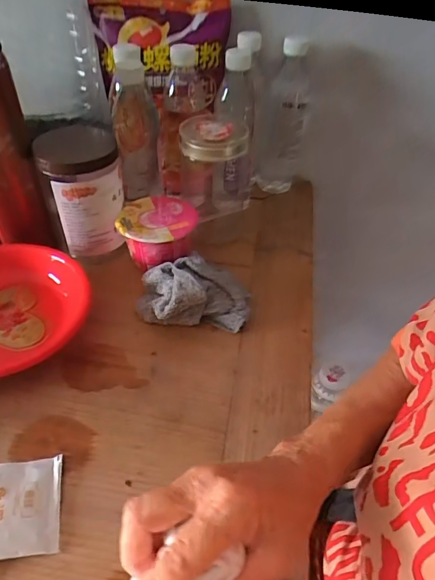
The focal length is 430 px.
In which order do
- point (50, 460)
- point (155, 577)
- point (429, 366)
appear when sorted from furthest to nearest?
point (50, 460) → point (429, 366) → point (155, 577)

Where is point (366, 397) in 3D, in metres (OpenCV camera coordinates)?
(0.118, 0.085, 0.344)

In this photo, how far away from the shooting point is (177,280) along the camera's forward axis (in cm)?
50.4

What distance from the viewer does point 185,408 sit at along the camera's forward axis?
1.428 feet

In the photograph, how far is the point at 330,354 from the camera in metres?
1.046

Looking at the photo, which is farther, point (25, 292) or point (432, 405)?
point (25, 292)

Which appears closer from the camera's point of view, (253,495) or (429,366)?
(253,495)

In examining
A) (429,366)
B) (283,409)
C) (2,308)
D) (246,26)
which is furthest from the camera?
(246,26)

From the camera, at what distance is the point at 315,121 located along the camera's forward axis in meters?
0.692

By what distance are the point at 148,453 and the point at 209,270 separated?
0.739ft

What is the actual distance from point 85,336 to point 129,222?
0.153 metres

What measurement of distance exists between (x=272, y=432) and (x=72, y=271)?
28.2 centimetres

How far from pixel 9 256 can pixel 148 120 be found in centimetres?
25.2

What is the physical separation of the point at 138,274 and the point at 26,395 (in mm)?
210

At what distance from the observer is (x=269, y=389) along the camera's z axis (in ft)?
1.494

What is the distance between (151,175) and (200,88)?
5.83 inches

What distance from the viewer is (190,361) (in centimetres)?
47.7

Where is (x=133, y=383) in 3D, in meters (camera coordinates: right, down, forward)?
(-0.088, 0.098, 0.455)

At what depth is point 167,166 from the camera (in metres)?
0.678

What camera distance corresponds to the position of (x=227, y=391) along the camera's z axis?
0.450 m

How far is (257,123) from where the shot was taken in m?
0.649

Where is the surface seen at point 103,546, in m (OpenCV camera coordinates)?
(-0.091, 0.205, 0.347)

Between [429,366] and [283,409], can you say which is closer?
[429,366]
